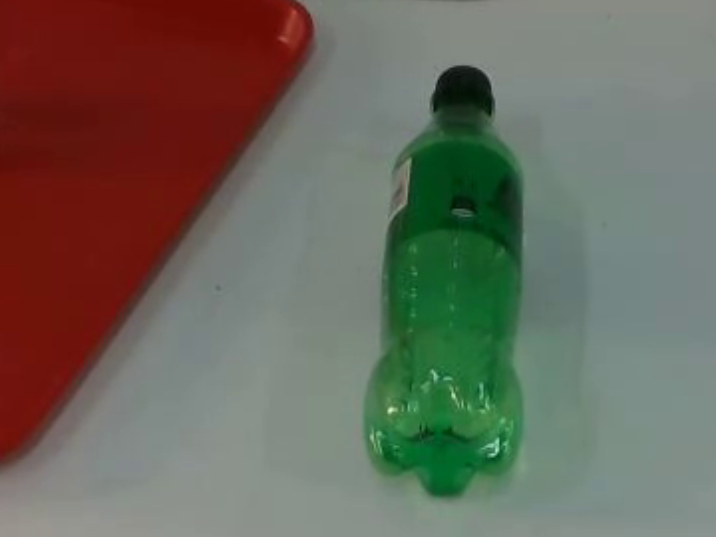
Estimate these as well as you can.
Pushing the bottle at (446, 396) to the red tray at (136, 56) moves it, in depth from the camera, farther
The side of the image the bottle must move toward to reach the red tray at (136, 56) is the left.
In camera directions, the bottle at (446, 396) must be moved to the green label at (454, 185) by 3 mm to the right, 91 mm up and 65 mm forward.
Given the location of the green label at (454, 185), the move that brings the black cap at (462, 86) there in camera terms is 3 mm to the left, 65 mm down and 81 mm back.
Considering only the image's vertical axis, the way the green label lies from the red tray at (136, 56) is down.
